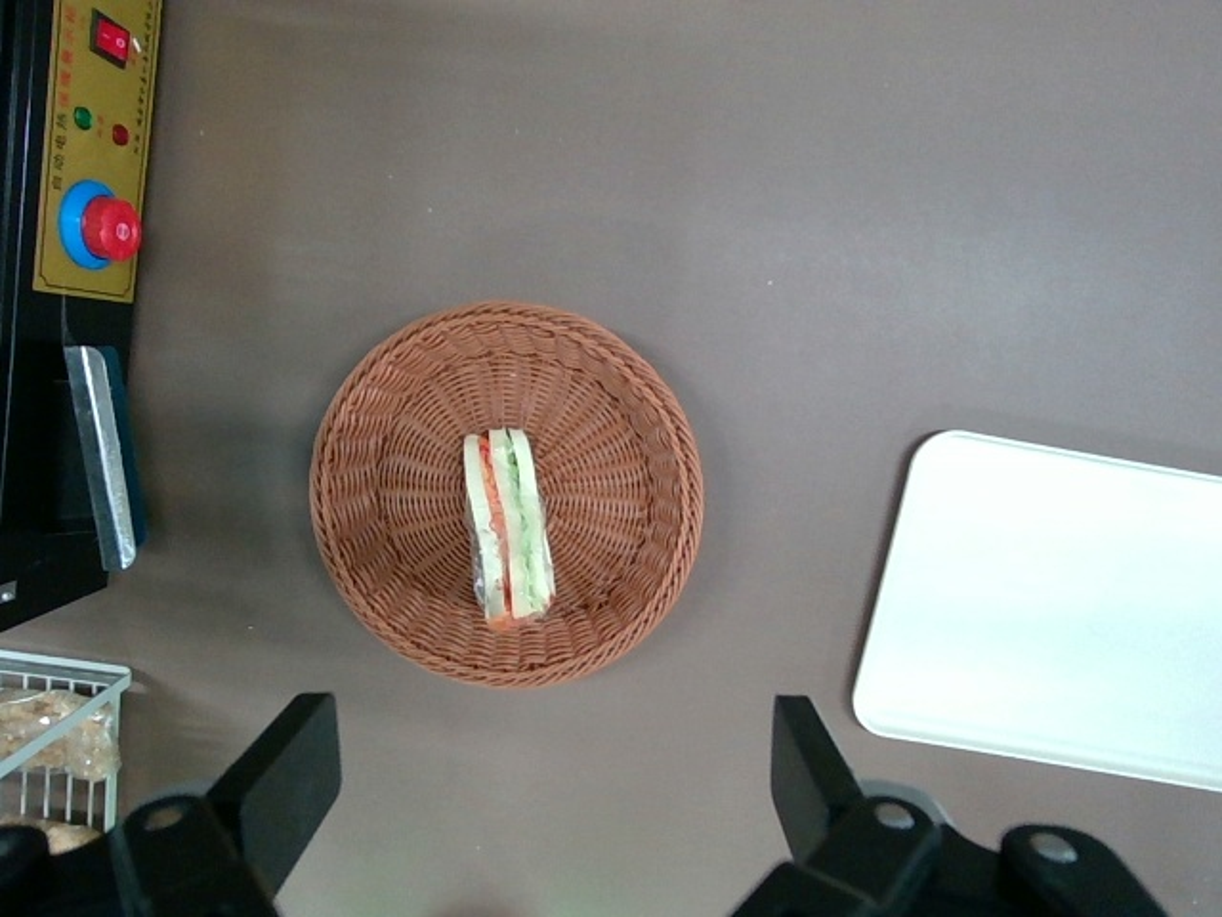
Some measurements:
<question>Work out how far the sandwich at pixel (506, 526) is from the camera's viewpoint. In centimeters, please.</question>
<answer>51.6</answer>
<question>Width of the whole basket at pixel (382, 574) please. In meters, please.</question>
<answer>0.291</answer>
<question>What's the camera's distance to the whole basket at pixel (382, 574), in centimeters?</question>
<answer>58.7</answer>
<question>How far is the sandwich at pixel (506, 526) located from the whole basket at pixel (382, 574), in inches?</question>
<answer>5.4</answer>
